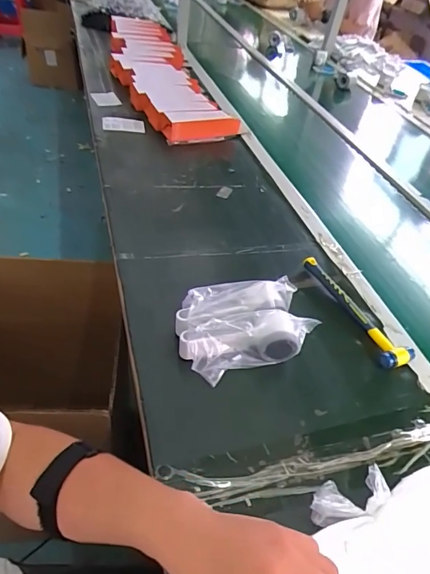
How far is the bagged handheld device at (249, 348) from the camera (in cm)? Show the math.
Edges: (191, 366), (319, 322)
Real size parallel to the image plane ≈ 19.0 cm
Size in the image = √((319 - 191)² + (366 - 322)²) = 135 px
Focal length ≈ 410 px
Depth = focal length · real size / size in the image = 410 · 19.0 / 135 = 57.7 cm
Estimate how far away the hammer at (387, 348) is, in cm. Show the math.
Edges: (302, 263), (409, 362)
Real size parallel to the image plane ≈ 24.4 cm
Size in the image = √((409 - 302)² + (362 - 263)²) = 146 px
Depth = focal length · real size / size in the image = 410 · 24.4 / 146 = 68.5 cm
